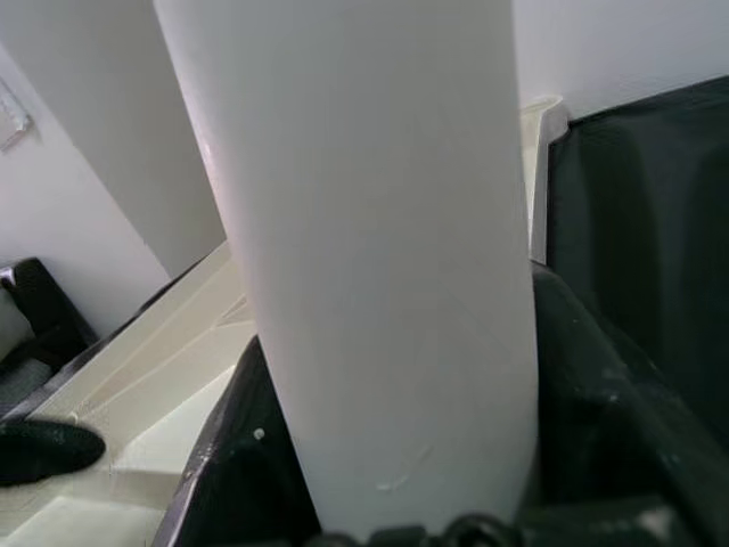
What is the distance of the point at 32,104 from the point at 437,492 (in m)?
1.246

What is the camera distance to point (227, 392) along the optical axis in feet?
0.214

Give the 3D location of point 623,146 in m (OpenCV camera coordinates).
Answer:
(0.249, -0.117, 0.443)

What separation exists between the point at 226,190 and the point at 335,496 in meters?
0.042

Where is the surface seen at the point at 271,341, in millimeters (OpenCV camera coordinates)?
(-12, 9, 58)

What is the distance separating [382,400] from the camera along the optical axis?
54 mm

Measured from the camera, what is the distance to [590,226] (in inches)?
13.57

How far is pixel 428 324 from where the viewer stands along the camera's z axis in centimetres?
5.3

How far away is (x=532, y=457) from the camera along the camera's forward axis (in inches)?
2.37

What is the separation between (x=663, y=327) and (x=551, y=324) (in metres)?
0.201

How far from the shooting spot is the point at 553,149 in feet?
1.630

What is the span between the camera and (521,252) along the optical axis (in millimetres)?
57

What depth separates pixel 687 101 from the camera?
42.0cm

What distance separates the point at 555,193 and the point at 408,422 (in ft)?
1.347

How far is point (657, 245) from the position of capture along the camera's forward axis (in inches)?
11.67

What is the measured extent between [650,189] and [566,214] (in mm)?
70

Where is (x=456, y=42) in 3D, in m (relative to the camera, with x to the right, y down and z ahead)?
(0.011, -0.029, 0.058)
